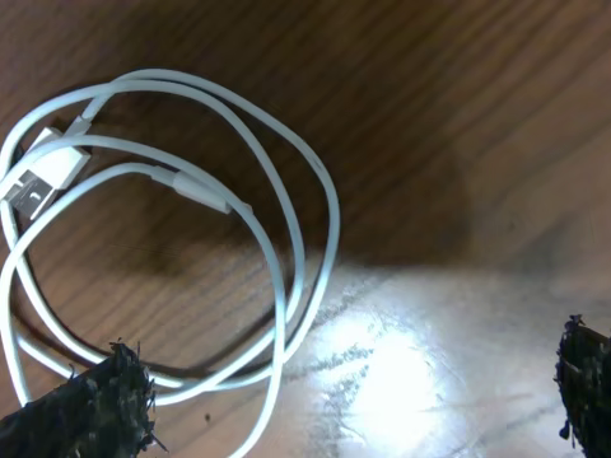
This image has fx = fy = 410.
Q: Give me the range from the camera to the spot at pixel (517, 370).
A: 12.9 cm.
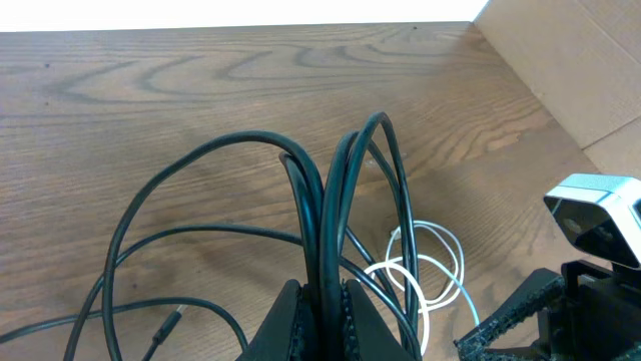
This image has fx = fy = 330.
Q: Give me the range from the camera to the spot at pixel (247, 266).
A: 35.3 cm.
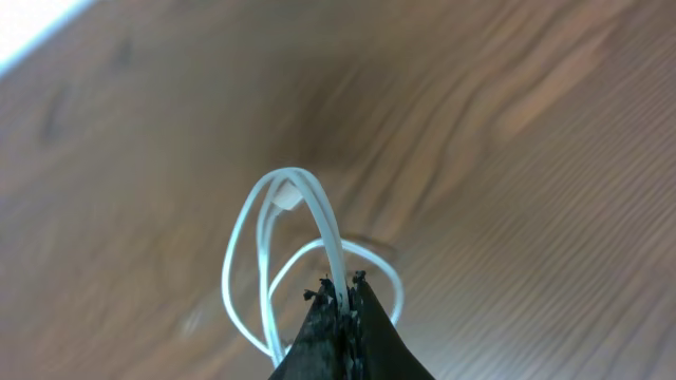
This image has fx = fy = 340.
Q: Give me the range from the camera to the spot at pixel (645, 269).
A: 21.8 cm.
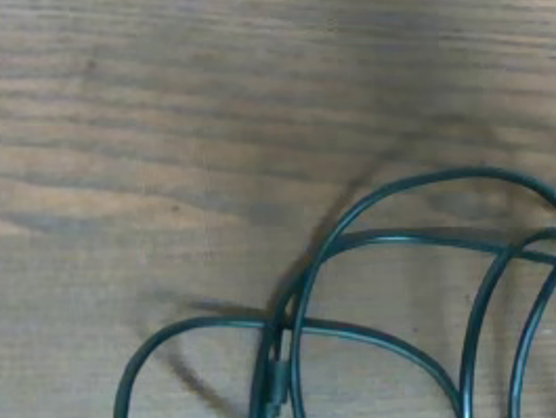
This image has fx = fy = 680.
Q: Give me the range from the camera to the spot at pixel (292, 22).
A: 32.4 cm.
